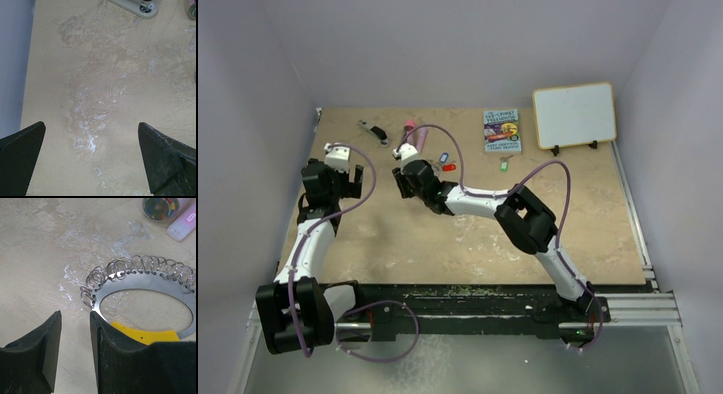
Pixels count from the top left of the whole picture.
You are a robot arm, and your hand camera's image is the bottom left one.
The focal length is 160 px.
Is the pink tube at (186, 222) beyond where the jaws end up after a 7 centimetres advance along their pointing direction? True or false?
true
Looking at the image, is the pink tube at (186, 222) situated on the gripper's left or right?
right
